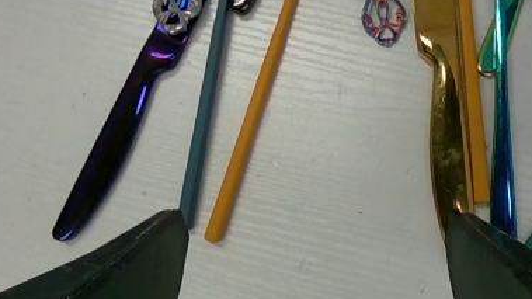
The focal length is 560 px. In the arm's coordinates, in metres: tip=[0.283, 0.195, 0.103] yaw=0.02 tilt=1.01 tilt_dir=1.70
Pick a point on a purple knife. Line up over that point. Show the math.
Purple knife: pixel (141, 108)
Going straight down, the gripper lands at: (355, 224)
Error right in the image ~ -0.105 m
Error up in the image ~ 0.057 m
Image right, in the arm's axes = (cos(yaw), sin(yaw)) = (cos(0.02), sin(0.02)) = (1.000, 0.020)
Image up, in the arm's axes = (-sin(yaw), cos(yaw)) = (-0.020, 1.000)
Move = error right * image right + error up * image up = -0.105 * (1.000, 0.020) + 0.057 * (-0.020, 1.000) = (-0.106, 0.055) m
Goal = tip + move = (0.283, 0.195) + (-0.106, 0.055) = (0.177, 0.250) m
Length of the move = sqrt((-0.106)**2 + 0.055**2) = 0.119 m
Lined up before the move (within 0.02 m)? 0.119 >= 0.02, so no
